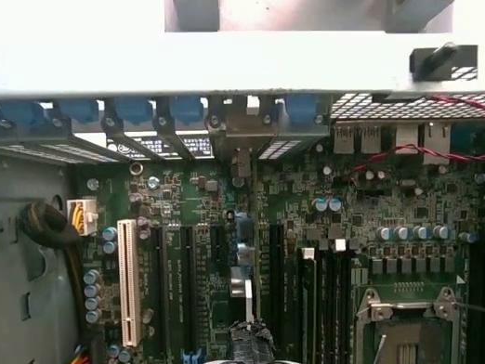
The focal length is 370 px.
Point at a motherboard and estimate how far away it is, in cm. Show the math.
Pixel: (330, 245)
Edge pixels: (84, 246), (468, 271)
Apparent size = sqrt((468 - 84)^2 + (271 - 246)^2) = 385 px
True size: about 27.4 cm
Distance from the camera = focal length * true size / apparent size = 370 * 27.4 / 385 = 26.3 cm
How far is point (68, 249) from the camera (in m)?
0.242
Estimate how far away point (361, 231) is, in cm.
25.7
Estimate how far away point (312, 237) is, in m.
0.253
